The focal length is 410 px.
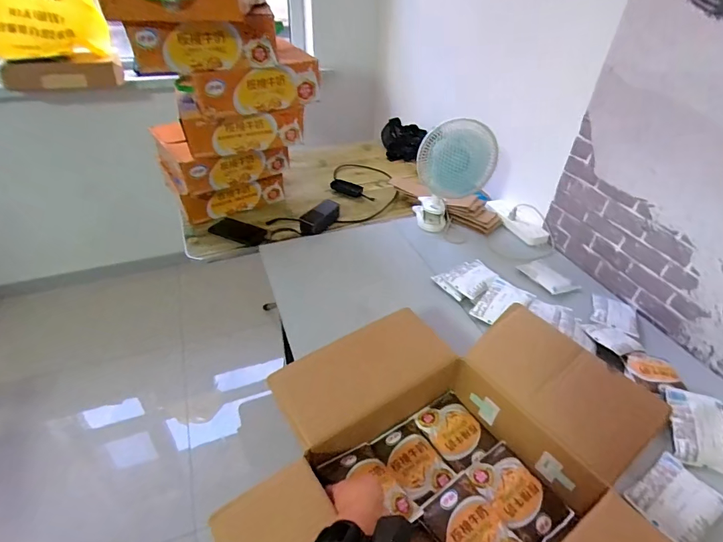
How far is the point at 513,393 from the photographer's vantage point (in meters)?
0.655

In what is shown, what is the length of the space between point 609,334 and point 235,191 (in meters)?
1.019

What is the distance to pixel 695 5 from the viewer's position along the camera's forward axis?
0.753 metres

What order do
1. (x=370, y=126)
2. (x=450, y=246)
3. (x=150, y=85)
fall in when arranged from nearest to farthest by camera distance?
(x=450, y=246) < (x=150, y=85) < (x=370, y=126)

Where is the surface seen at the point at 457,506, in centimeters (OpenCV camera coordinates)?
(13.8, 33.9, 59.0)

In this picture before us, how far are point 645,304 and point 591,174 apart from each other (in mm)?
338

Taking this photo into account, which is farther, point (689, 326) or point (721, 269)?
point (689, 326)

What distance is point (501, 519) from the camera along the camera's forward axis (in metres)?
0.582

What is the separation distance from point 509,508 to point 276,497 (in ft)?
1.089

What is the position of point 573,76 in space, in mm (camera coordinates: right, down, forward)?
(636, -584, 1232)

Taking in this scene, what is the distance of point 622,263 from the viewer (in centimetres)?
100.1

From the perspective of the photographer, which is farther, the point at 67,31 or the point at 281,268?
the point at 67,31

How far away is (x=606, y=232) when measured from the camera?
102.4 cm

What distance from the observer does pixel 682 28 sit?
78.1 cm

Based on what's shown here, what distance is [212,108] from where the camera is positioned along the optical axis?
95.8 centimetres

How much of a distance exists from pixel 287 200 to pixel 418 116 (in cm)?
69.9

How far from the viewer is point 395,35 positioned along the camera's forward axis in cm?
170.1

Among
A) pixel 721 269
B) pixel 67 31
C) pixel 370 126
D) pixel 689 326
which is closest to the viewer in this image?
pixel 721 269

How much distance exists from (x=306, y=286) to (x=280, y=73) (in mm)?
522

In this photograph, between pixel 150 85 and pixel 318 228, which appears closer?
pixel 318 228

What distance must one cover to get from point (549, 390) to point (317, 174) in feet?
3.721

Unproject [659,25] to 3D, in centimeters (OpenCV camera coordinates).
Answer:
(59.0, -48.5, 81.2)

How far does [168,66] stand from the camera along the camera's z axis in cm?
89.1
